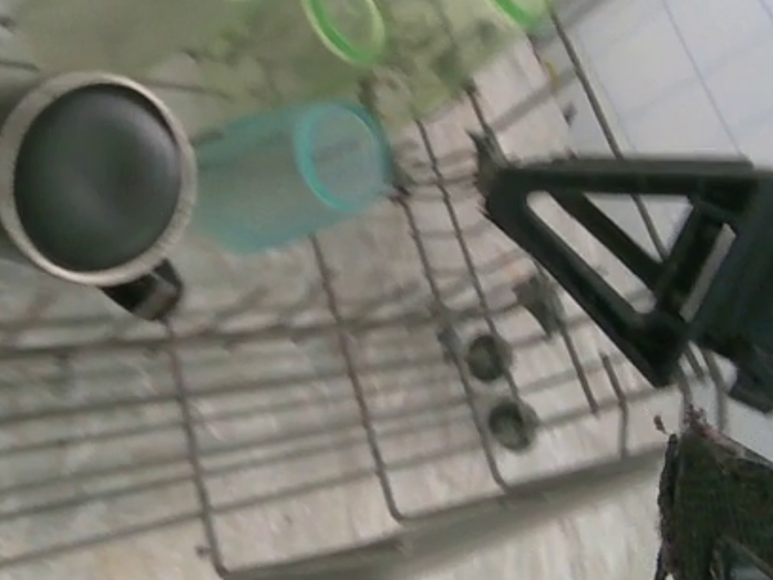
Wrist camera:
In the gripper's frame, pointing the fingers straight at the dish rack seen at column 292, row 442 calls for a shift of 0.5 cm to the left and 23.1 cm down.
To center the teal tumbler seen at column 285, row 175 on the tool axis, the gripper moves 0.8 cm to the left and 7.0 cm down.
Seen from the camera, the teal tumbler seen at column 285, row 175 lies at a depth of 35.0 cm.
